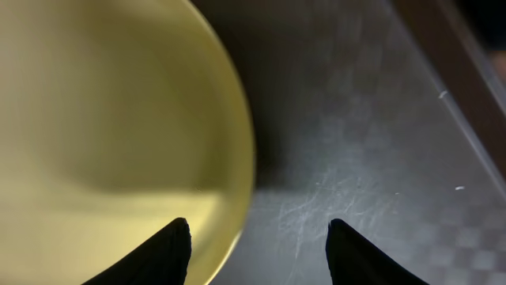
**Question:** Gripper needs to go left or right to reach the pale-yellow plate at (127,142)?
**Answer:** left

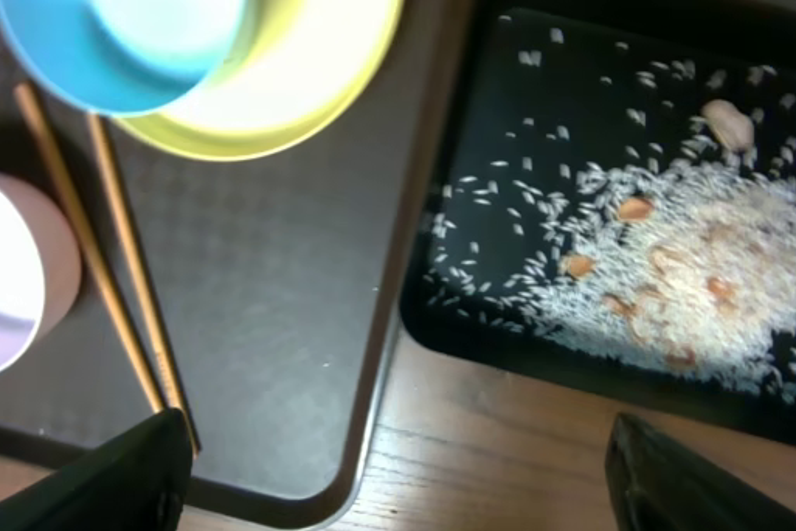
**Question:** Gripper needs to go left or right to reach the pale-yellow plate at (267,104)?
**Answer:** left

